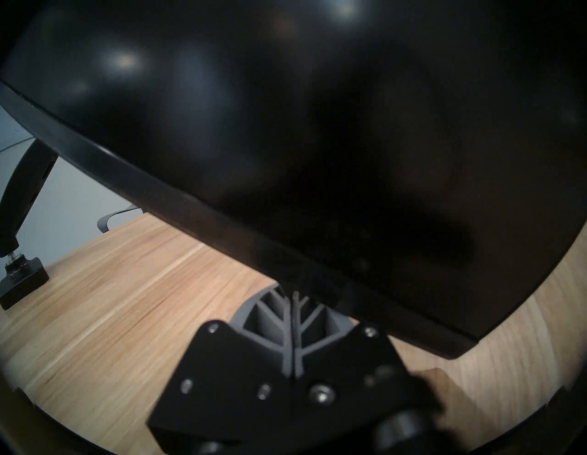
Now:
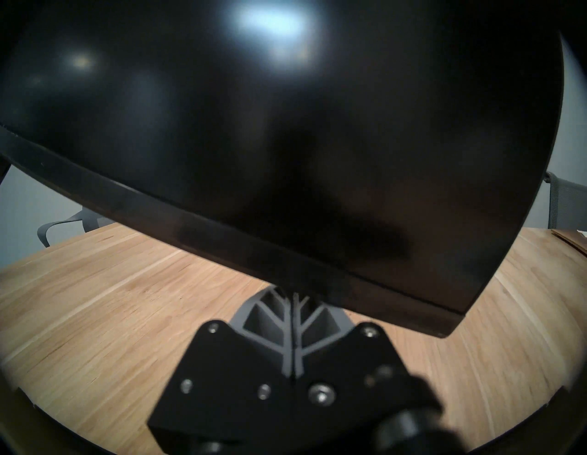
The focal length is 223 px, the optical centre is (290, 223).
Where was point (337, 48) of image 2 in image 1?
out of view
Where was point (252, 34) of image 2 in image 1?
out of view
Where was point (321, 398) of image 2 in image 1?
on the gripper
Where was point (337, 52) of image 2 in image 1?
out of view
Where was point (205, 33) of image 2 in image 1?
out of view
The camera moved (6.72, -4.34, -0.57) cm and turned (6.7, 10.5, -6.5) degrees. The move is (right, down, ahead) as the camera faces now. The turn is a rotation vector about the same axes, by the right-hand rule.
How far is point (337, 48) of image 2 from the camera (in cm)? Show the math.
Match in image 1: out of view, so can't triangulate
Estimated depth: about 6.2 cm
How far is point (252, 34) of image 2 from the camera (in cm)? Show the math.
Match in image 1: out of view, so can't triangulate
Estimated depth: about 6.2 cm
